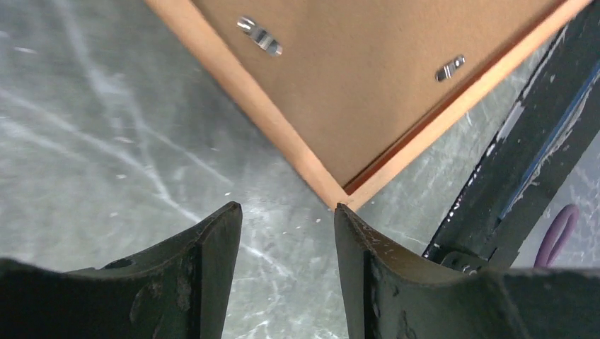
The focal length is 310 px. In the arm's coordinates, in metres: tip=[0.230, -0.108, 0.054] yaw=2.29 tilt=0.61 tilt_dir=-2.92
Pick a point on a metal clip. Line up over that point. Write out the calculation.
Metal clip: at (444, 73)
Going straight down, the gripper lands at: (266, 174)
Offset right in the picture ≈ 0.116 m
Offset up in the picture ≈ 0.060 m
Picture right, in the arm's axes = (cos(yaw), sin(yaw)) = (cos(2.29), sin(2.29)) = (-0.659, 0.752)
Picture up, in the arm's axes = (-sin(yaw), cos(yaw)) = (-0.752, -0.659)
Move = offset right · picture right + offset up · picture up = 0.116 · (-0.659, 0.752) + 0.060 · (-0.752, -0.659) = (-0.122, 0.048) m
New position = tip + move = (0.230, -0.108) + (-0.122, 0.048) = (0.108, -0.060) m
Length of the move = √((-0.122)² + 0.048²) = 0.131 m
Lined up to begin with (within 0.02 m)? 0.131 ≥ 0.02, so no
